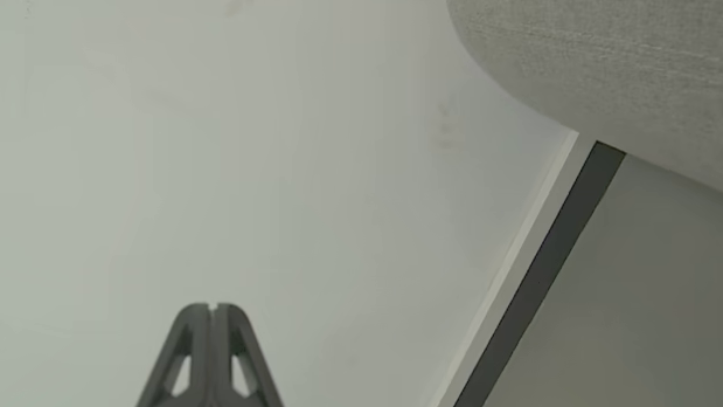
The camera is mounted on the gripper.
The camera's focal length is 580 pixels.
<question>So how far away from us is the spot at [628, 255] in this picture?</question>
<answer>Approximately 66.9 centimeters.</answer>
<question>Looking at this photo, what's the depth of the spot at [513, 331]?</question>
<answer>It's roughly 72.8 centimeters from the lens.</answer>
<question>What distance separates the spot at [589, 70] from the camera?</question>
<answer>Its depth is about 30.6 centimeters.</answer>
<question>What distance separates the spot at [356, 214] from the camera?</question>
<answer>Maybe 62.1 centimeters.</answer>
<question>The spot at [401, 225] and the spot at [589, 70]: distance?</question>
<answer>Close to 35.2 centimeters.</answer>
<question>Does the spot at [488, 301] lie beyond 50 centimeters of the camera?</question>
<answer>yes</answer>
